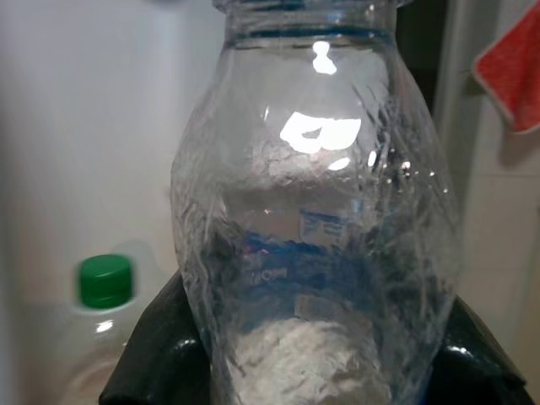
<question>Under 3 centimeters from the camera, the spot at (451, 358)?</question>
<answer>no</answer>
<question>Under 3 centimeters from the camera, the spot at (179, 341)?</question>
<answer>no</answer>
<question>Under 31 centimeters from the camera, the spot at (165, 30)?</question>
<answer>yes</answer>
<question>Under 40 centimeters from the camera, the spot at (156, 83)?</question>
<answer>yes</answer>
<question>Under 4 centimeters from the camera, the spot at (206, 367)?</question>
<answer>no</answer>
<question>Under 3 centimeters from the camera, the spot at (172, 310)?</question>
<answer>no</answer>
